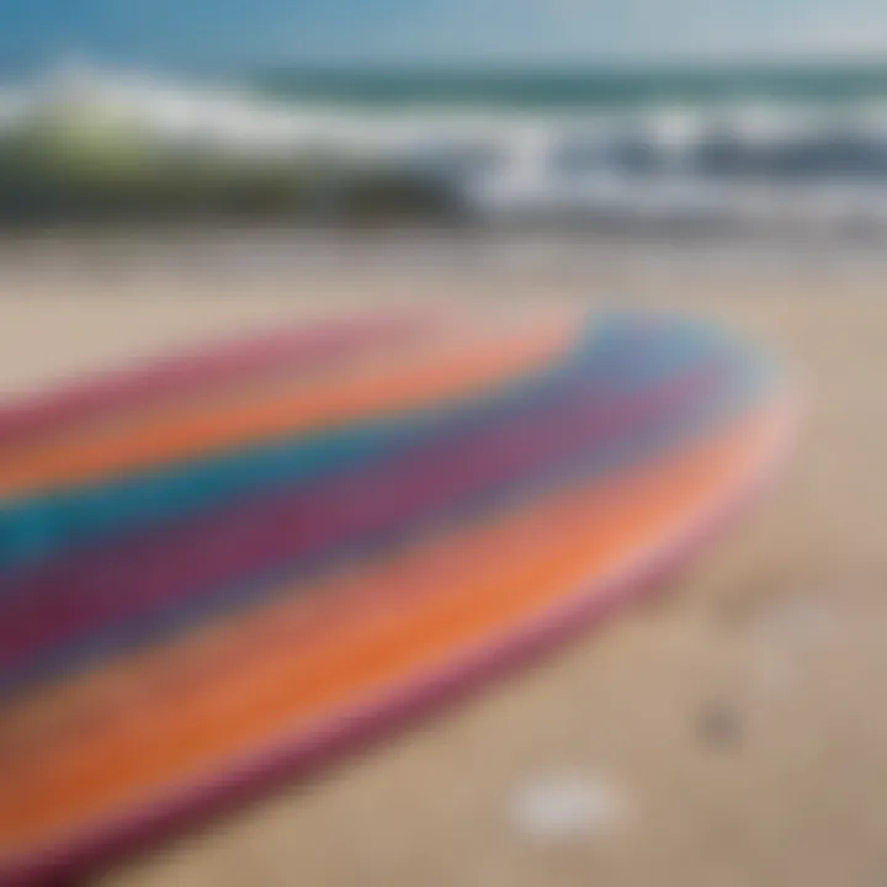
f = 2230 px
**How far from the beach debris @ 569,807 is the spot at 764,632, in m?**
0.175 meters

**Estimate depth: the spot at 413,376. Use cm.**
Estimated at 134.2 centimeters.

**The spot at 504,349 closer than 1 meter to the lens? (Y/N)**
N.

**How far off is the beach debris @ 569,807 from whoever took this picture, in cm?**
About 105.9 centimeters from the camera.

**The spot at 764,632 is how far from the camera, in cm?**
117.5 centimeters, roughly.

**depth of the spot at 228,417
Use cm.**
It's 128.6 centimeters away.

